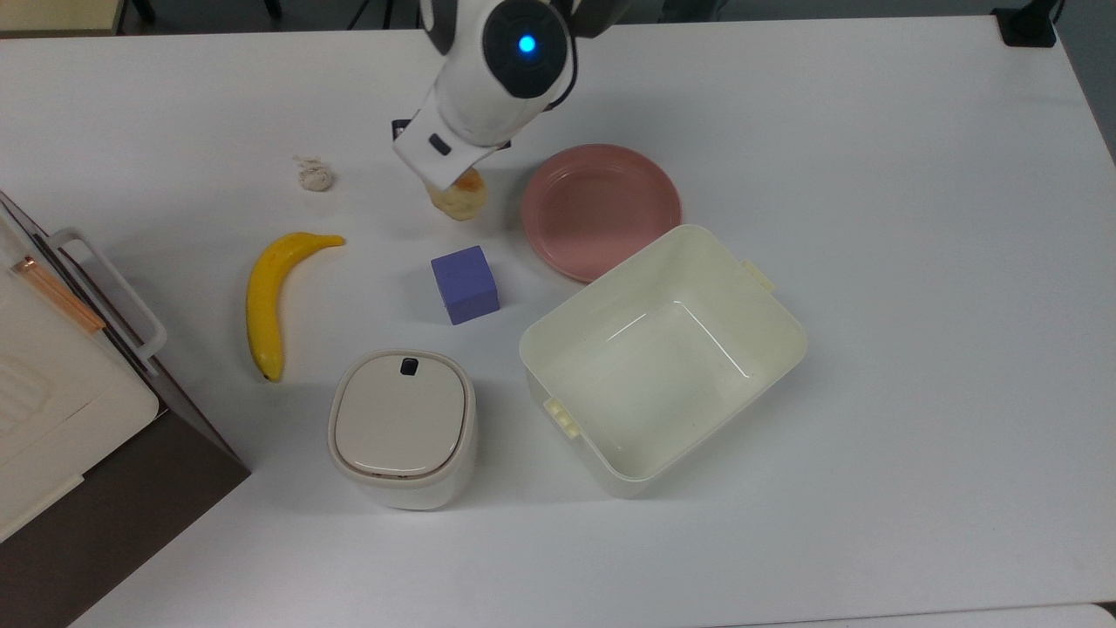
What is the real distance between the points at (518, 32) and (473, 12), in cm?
3.9
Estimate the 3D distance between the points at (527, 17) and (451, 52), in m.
0.080
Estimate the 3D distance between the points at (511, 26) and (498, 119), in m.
0.079
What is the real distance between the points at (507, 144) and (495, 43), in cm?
27.9
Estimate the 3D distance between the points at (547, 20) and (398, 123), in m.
0.280
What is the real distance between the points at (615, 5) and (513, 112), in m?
0.138
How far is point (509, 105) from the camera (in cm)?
60.4
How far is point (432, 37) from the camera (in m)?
0.645
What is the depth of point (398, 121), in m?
0.816
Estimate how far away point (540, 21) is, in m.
0.584
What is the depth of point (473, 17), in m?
0.582
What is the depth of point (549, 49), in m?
0.588
